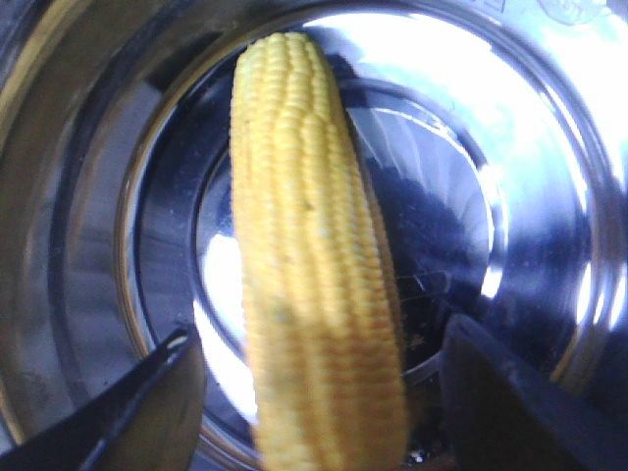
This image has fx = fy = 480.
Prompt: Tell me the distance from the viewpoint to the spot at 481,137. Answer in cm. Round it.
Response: 19

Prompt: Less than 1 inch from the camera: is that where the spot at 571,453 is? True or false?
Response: False.

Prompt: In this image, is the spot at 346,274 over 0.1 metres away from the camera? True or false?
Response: True.

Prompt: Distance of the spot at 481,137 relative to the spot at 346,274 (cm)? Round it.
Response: 9

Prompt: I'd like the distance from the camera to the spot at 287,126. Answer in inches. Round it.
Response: 6

